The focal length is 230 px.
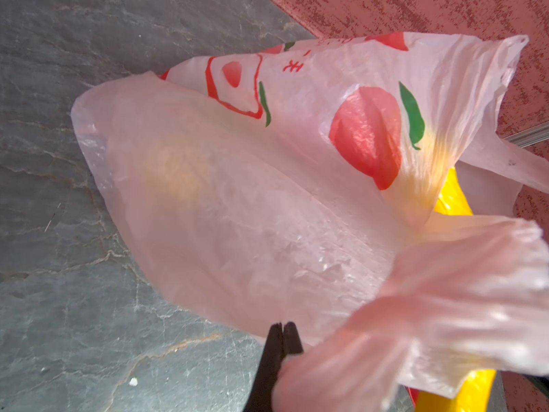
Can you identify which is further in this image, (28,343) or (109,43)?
(109,43)

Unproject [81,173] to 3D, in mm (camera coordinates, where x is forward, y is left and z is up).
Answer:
(230, 186, 29)

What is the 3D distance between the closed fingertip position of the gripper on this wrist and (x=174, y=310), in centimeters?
18.8

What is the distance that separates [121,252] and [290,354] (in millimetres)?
219

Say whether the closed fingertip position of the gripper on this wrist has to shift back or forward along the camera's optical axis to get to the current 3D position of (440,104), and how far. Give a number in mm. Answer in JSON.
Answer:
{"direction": "forward", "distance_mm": 33}

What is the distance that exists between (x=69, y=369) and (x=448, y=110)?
0.326m

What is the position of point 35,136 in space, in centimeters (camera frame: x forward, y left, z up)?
(21.9, 21.9, 5.9)

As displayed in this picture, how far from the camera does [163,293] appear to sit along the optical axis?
22.9cm

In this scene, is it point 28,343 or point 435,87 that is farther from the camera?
point 28,343

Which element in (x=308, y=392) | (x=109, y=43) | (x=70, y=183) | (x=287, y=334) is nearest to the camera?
(x=308, y=392)

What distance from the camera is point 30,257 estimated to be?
7.88 inches

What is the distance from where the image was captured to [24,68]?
0.744ft

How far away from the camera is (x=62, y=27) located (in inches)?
9.86

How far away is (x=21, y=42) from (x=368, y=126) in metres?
0.331

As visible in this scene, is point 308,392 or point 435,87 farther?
point 435,87

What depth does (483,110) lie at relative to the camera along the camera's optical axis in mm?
130

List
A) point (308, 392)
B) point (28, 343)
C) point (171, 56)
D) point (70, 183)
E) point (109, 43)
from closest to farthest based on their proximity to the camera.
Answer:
point (308, 392) → point (28, 343) → point (70, 183) → point (109, 43) → point (171, 56)

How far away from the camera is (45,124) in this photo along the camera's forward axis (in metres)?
0.225

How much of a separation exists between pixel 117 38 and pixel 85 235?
0.707 feet

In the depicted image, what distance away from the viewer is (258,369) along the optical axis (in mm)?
71

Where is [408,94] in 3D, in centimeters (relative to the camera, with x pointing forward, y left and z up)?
(13.1, -7.8, 6.0)

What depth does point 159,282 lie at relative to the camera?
20.7cm

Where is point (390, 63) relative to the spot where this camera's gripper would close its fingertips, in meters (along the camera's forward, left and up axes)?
(0.041, -0.067, 0.130)

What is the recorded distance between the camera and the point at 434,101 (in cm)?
12.8

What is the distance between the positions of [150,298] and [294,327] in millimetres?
198

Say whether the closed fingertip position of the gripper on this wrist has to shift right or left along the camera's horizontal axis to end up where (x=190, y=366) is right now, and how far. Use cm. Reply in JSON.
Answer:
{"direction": "left", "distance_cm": 8.7}
